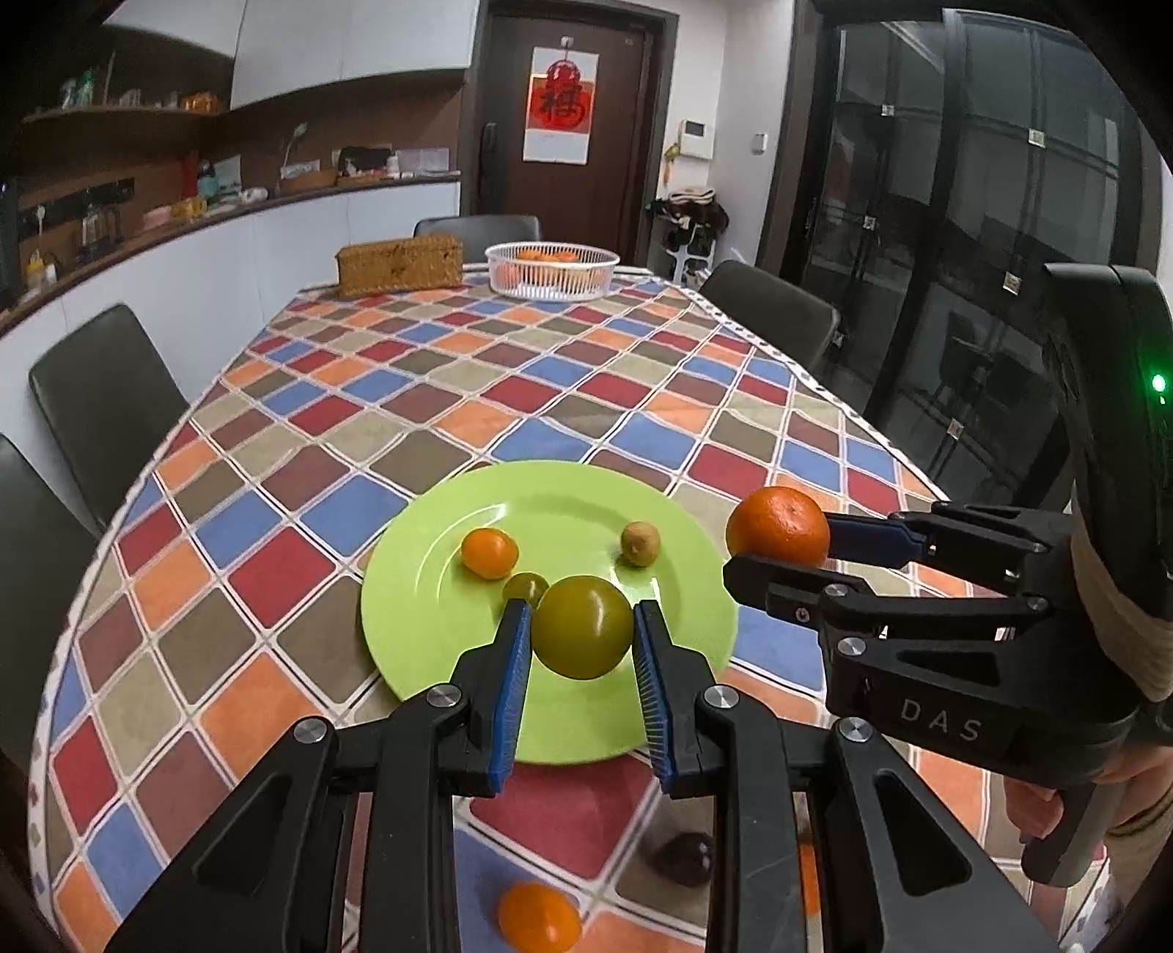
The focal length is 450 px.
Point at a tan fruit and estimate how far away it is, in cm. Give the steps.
Position in the image: (640, 543)
Edges: (640, 521), (640, 568)
Size in pixels = 568 - 521 = 47 px
Actual size ~ 2.9 cm
Depth = focal length * actual size / size in pixels = 450 * 2.9 / 47 = 27.8 cm
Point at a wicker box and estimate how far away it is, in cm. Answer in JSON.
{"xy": [400, 266], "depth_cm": 72.3}
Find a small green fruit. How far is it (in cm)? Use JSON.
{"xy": [526, 587], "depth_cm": 23.6}
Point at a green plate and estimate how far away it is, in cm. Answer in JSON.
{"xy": [433, 602], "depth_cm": 24.3}
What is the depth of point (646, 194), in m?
1.858
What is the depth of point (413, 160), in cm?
142.8
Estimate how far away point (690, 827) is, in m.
0.164
